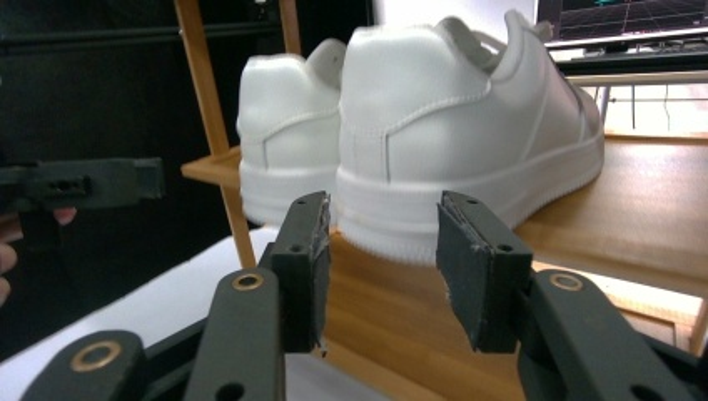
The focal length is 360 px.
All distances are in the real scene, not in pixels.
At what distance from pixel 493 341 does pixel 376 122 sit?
114 mm

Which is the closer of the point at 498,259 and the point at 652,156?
the point at 498,259

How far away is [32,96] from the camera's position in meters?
0.947

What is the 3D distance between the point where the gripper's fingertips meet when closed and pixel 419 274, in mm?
380

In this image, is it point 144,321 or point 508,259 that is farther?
point 144,321

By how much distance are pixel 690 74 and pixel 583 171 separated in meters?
0.976

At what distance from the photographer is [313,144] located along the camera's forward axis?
20.5 centimetres

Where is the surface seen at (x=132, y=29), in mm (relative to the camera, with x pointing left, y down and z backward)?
(648, -501, -1057)

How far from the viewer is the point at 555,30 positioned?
1541 mm

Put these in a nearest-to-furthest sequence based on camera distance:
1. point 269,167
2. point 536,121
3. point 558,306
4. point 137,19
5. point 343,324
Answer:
point 558,306
point 536,121
point 269,167
point 343,324
point 137,19

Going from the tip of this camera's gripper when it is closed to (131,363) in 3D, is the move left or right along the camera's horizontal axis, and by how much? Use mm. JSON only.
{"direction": "left", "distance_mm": 41}

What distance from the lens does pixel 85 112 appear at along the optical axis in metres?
1.037

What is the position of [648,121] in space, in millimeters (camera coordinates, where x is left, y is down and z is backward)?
(-1324, -354, -1614)

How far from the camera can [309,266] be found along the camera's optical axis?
0.073 m

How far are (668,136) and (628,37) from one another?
1.569 m

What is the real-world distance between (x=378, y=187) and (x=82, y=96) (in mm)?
1188

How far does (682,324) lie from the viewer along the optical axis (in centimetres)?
34.4

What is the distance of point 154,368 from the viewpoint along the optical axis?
0.201ft

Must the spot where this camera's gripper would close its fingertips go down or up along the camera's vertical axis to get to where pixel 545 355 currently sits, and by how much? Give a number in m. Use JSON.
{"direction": "down", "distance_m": 0.023}

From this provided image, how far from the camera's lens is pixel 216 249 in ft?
1.978

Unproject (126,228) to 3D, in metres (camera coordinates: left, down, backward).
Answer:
(0.733, 0.091, -1.164)

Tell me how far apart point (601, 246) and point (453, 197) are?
122 millimetres

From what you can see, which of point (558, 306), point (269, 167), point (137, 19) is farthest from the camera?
point (137, 19)

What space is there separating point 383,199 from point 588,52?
1.795 metres

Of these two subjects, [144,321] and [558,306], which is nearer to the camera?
[558,306]

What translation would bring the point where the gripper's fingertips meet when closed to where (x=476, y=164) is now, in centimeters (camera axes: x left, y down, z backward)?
(-4.7, -2.3, -5.3)

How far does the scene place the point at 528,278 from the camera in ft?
0.240
